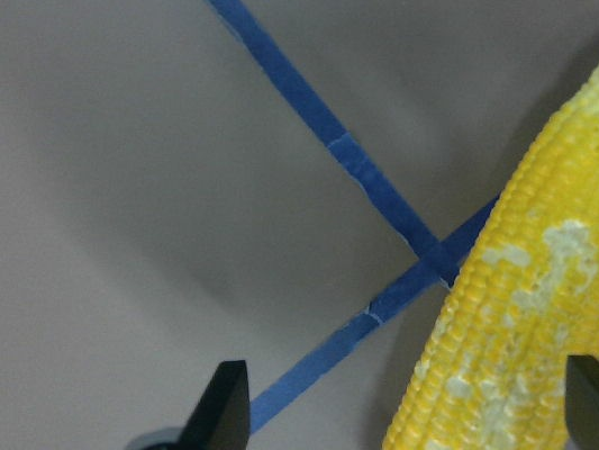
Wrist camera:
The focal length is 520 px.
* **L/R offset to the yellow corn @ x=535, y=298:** right: 3.9 cm
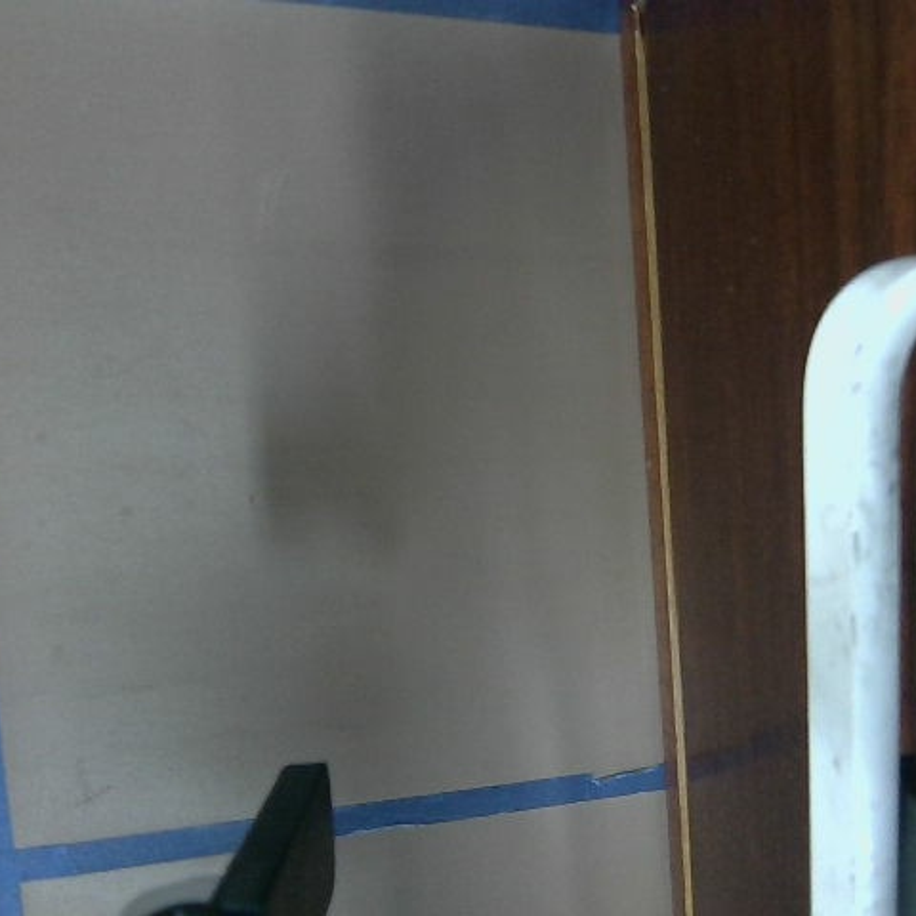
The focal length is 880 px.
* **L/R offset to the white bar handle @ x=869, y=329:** right: 3.5 cm
